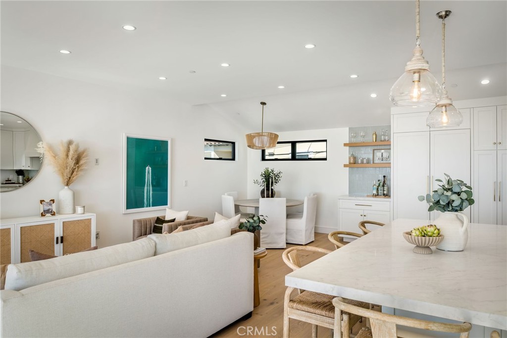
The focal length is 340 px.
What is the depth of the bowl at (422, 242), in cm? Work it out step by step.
Edge pixels: (402, 234), (443, 239)
True size ≈ 26.2 cm
Size in the image = √((443 - 402)² + (239 - 234)²) = 41 px
Distance = focal length · true size / size in the image = 340 · 26.2 / 41 = 217.3 cm
